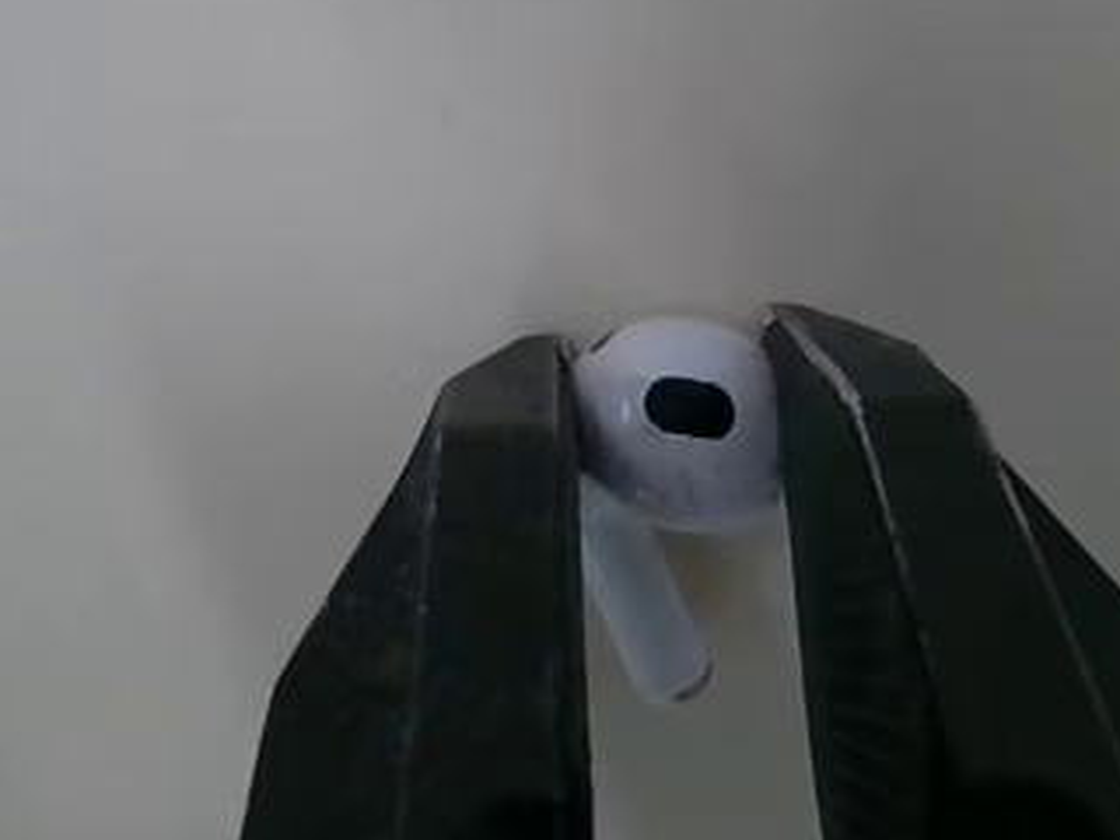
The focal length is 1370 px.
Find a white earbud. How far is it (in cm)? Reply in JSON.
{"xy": [673, 393], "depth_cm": 9.7}
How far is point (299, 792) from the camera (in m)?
0.063
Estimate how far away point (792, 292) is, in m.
0.101
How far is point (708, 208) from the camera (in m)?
0.100
